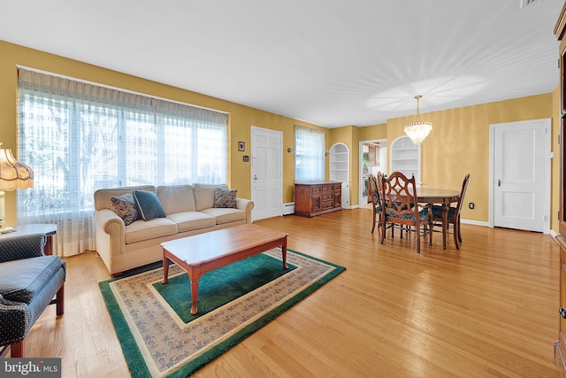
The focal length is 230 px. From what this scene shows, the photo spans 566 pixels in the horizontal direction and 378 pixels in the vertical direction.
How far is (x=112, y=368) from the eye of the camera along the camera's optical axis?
132 centimetres

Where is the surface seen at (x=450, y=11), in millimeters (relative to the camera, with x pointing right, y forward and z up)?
(1512, 2078, 1596)

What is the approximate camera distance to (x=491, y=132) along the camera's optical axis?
183 inches

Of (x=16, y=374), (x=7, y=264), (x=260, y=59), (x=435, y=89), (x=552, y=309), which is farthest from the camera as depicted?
(x=435, y=89)

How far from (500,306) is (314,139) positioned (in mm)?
5496

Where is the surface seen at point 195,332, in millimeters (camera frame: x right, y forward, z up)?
(-613, 1622, -1009)

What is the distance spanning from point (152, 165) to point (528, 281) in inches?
196

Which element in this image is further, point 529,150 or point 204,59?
point 529,150

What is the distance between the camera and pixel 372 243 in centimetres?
363

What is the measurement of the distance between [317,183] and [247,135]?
215 cm

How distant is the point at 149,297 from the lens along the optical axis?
206 cm

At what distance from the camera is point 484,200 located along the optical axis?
4.77 m

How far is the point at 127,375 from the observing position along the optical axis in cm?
128

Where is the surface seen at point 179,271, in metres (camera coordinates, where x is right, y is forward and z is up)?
(-1.16, 2.59, -0.92)

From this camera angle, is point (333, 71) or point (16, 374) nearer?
point (16, 374)

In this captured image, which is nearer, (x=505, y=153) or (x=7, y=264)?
(x=7, y=264)

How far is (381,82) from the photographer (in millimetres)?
3715

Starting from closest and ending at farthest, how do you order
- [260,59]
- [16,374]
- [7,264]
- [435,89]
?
1. [16,374]
2. [7,264]
3. [260,59]
4. [435,89]

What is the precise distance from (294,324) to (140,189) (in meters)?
2.90

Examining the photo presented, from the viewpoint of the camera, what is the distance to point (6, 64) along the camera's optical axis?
2.60m

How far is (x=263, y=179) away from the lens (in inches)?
214

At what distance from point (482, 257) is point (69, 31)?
5.51m

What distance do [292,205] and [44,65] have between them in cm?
500
